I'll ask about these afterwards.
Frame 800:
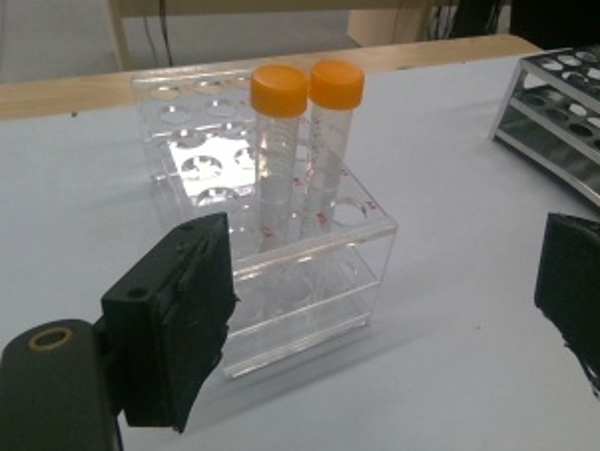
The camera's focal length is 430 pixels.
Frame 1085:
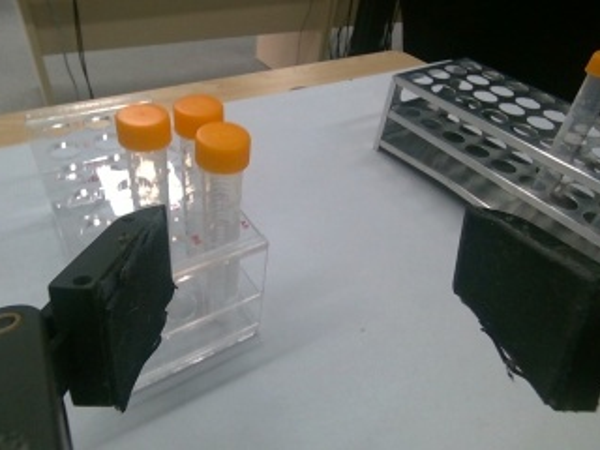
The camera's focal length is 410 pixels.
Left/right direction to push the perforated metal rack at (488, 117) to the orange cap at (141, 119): left.
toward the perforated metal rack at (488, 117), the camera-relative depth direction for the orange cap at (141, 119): farther
